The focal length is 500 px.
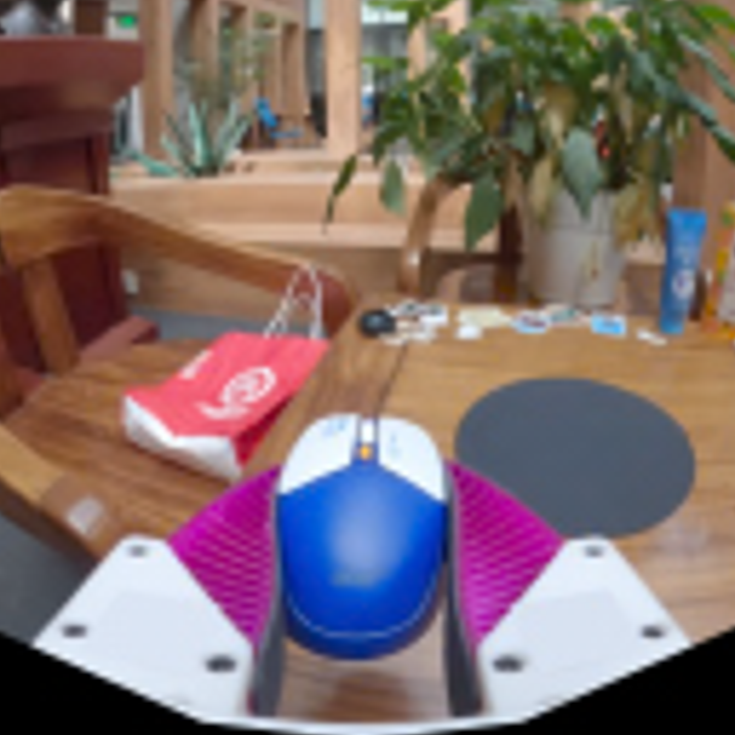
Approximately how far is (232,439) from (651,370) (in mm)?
481

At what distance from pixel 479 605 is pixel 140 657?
2.53 inches

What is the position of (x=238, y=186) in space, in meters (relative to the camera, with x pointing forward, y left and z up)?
(2.136, 0.594, 0.812)

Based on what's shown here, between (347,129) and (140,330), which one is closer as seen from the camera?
(140,330)

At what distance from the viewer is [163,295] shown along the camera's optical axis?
79.53 inches

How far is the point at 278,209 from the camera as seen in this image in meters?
2.127

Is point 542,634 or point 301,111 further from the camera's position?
point 301,111

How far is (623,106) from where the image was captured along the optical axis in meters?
0.757

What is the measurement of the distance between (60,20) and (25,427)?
124.1 centimetres

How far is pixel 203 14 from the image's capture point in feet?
16.055

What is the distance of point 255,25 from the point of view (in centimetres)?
579.1

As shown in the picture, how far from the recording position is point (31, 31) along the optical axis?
0.941m

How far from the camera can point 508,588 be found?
9.5 centimetres

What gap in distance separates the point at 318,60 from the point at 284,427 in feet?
26.808

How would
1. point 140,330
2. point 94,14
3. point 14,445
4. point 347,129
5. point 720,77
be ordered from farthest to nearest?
point 94,14
point 347,129
point 140,330
point 720,77
point 14,445

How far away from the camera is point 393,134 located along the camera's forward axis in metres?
1.036

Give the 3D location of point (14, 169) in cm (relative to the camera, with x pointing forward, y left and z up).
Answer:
(104.1, 97.5, 49.7)

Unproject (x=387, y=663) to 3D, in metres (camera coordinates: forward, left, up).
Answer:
(0.239, -0.011, -0.163)

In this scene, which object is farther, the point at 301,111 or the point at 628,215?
the point at 301,111

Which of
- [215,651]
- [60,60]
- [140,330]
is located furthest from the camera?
[140,330]

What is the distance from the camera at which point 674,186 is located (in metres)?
1.564

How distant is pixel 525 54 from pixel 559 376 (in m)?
0.685

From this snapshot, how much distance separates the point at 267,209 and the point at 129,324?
2.760ft
